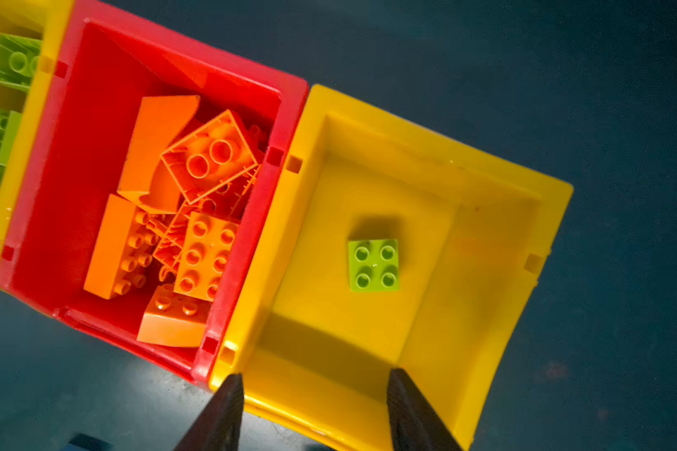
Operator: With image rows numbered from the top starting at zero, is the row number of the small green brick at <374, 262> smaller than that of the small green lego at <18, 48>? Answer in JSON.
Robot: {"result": "no"}
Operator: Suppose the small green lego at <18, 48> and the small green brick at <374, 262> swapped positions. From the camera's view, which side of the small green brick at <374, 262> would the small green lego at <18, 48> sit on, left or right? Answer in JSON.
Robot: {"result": "right"}
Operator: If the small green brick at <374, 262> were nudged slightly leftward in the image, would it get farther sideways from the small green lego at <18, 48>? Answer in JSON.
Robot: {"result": "no"}
